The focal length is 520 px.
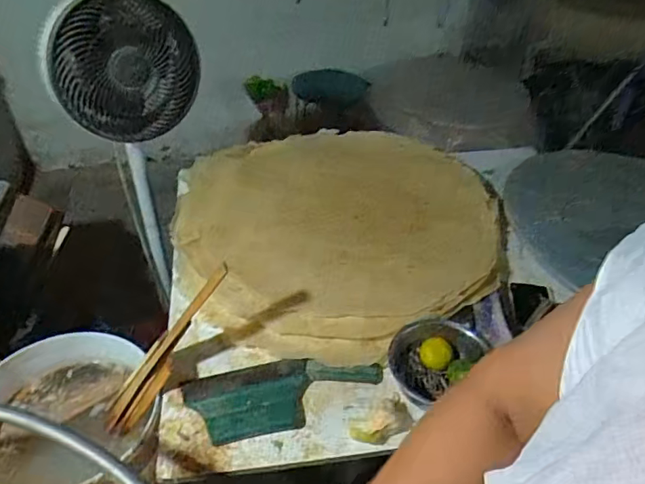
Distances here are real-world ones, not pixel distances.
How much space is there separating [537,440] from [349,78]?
210.2cm

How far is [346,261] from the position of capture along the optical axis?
3.274 feet

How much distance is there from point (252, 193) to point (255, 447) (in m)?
0.56

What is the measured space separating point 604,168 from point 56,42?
47.93 inches

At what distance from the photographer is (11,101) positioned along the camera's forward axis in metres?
2.21

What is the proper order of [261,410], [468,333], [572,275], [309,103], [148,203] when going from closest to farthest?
[261,410] < [468,333] < [572,275] < [148,203] < [309,103]

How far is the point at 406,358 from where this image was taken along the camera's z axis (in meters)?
0.83

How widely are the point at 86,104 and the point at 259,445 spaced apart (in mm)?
764

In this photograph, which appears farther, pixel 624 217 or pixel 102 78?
pixel 624 217

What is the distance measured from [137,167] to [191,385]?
68.6 centimetres

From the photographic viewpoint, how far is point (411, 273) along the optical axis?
3.287 feet

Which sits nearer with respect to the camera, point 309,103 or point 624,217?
point 624,217

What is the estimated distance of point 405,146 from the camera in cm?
128.5

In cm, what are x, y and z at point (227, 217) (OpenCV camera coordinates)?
(-19.3, -4.9, 105.7)

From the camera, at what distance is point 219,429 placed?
2.446ft

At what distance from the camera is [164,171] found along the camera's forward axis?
8.591 feet

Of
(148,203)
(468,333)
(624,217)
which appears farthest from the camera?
(148,203)

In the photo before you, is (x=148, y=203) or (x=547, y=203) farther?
(x=148, y=203)

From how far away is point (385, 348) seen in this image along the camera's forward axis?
33.30 inches

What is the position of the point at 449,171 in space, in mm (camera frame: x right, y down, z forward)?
(302, -167, 1230)

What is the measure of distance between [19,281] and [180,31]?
0.62 m

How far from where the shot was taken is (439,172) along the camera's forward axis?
1.22 metres

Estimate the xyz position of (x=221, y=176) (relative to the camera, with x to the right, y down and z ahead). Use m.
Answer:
(-0.219, -0.142, 1.128)
